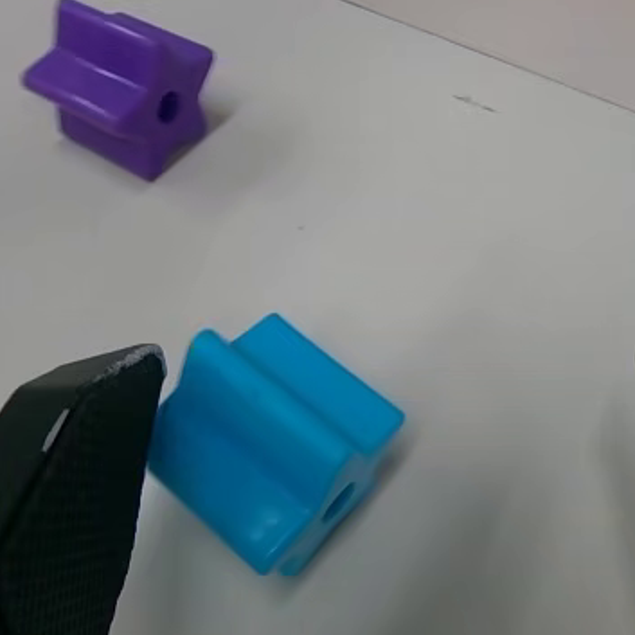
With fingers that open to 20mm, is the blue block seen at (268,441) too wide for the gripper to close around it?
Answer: Yes
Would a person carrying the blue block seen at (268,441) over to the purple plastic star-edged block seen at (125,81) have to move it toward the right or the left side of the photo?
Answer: Left
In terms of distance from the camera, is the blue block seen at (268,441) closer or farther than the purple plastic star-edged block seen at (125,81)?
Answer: Closer
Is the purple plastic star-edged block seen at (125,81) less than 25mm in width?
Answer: No
